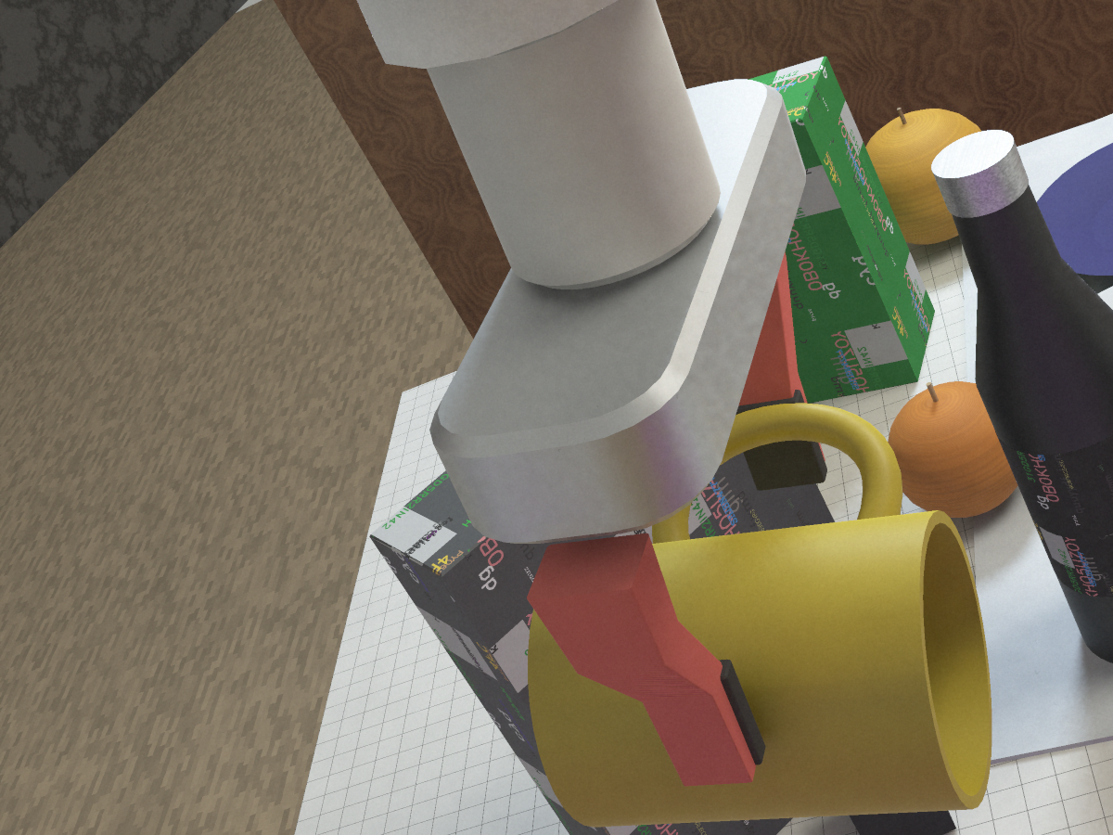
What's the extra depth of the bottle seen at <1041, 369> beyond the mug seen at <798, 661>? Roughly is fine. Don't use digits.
twenty-four centimetres
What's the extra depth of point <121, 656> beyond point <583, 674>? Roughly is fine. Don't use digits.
two hundred twenty-one centimetres
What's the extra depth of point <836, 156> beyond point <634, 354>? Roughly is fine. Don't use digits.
fifty-six centimetres
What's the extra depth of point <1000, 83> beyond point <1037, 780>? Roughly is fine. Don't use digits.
sixty centimetres
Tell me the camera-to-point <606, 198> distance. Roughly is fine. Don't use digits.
thirty-five centimetres
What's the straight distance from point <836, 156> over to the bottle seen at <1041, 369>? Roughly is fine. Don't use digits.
twenty-nine centimetres
